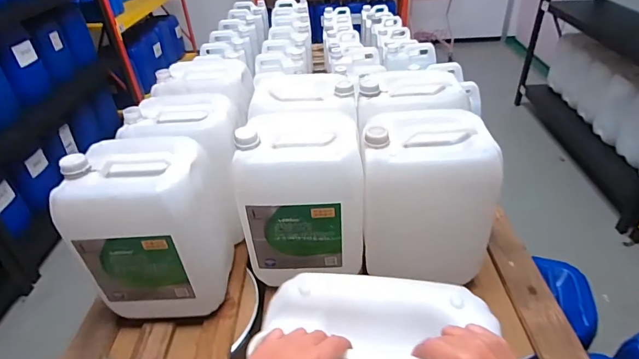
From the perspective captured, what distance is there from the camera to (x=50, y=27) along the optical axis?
2339 millimetres

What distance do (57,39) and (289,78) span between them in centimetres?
204.4

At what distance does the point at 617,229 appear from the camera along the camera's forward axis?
7.200 feet

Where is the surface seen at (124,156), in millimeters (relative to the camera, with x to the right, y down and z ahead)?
(-408, -48, 825)

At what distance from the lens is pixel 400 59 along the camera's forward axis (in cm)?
153.2

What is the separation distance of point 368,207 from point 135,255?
49.5 cm

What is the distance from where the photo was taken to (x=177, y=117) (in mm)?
1017

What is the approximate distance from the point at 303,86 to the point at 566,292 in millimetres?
1136

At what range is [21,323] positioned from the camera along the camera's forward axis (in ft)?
6.368

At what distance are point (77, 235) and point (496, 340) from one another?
74.8 centimetres

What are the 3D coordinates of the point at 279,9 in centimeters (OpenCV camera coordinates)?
(-23.9, -101.7, 233.7)

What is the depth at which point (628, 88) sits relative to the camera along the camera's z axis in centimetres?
223.2

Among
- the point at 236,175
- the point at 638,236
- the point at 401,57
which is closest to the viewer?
the point at 236,175

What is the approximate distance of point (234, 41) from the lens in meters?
1.759

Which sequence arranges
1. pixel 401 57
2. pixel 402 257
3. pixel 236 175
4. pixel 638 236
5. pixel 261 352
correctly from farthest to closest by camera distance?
pixel 638 236
pixel 401 57
pixel 402 257
pixel 236 175
pixel 261 352

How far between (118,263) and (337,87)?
0.658 metres

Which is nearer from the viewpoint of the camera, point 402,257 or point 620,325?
point 402,257

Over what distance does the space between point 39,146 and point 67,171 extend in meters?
1.823

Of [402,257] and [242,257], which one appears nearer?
[402,257]

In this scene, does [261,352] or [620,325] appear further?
[620,325]

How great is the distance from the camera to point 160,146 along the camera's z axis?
854 millimetres

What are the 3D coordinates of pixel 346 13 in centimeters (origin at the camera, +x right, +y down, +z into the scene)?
(16.2, -99.7, 235.6)

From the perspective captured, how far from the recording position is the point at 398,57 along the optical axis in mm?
1545
